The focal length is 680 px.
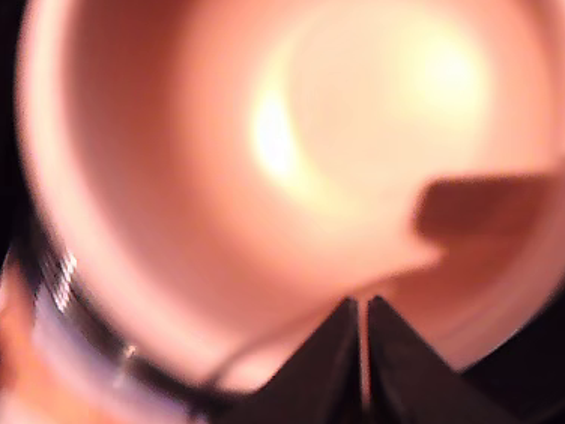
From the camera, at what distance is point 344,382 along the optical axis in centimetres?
10.6

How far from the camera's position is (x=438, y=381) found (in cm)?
9.6

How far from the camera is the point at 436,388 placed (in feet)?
0.310

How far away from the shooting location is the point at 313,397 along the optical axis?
9.5 centimetres

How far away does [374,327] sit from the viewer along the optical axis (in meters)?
0.117

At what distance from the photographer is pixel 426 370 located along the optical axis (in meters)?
0.100

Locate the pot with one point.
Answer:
(301, 102)
